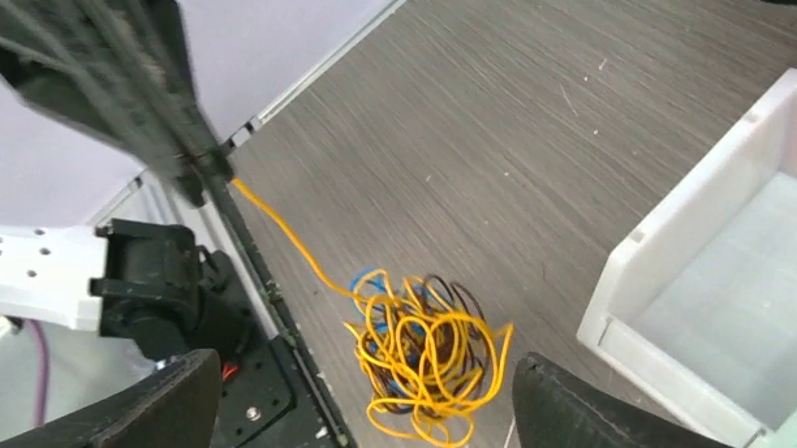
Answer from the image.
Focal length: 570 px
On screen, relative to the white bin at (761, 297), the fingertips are lower.
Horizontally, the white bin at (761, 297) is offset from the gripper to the right.
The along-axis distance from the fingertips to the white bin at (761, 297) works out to 12.8cm.
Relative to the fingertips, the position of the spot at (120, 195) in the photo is higher.
